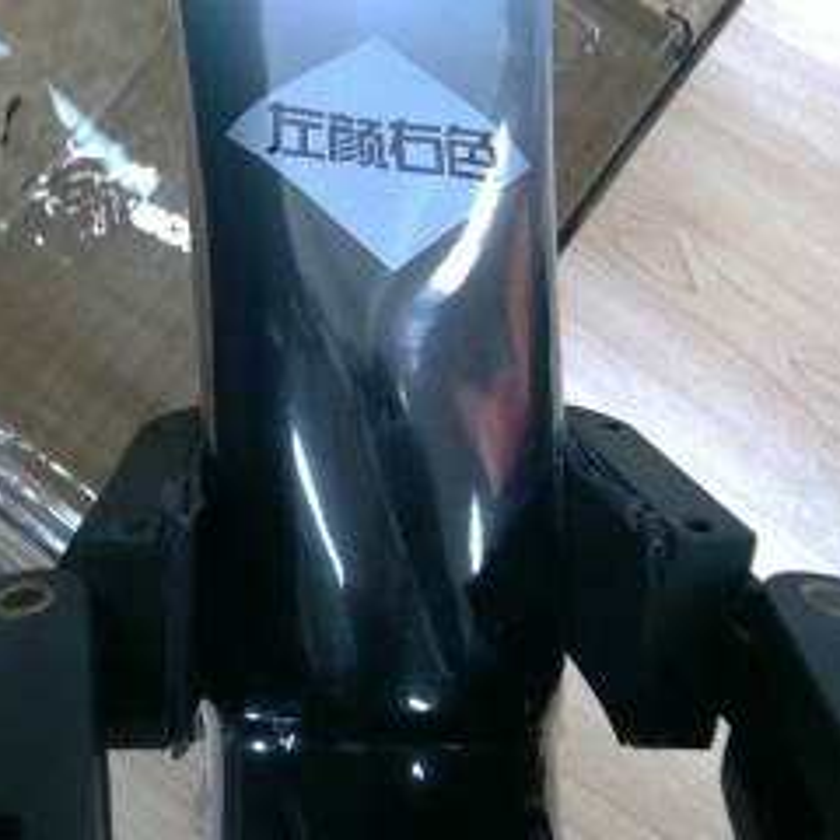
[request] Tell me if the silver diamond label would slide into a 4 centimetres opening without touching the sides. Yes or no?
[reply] yes
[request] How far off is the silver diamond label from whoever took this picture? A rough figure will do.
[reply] 8 centimetres
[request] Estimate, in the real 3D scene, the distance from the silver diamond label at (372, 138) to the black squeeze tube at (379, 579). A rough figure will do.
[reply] 4 centimetres
